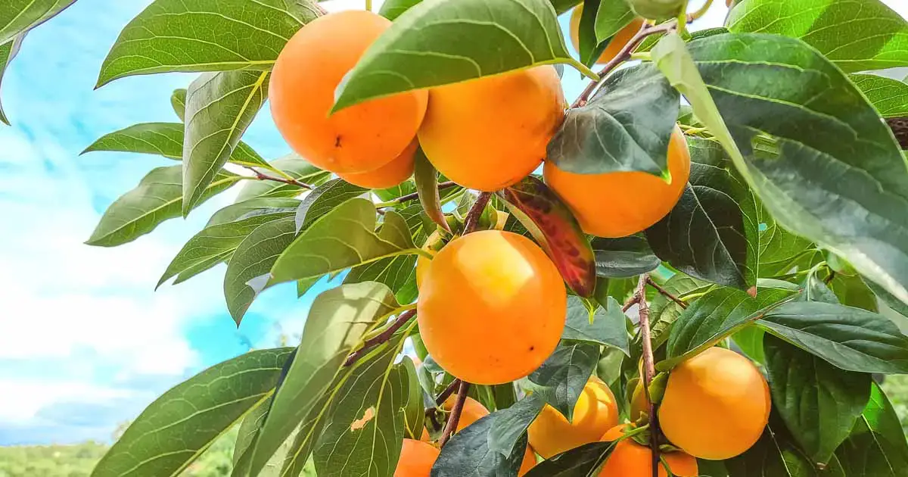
The real width of the ripe persimmon at x=316, y=97 is roughly 0.065 metres.
The twig at x=622, y=57 is roughly 0.005 metres across.
Ranking the ripe persimmon at x=316, y=97 and the twig at x=622, y=57 by depth, the farther comes out as the twig.
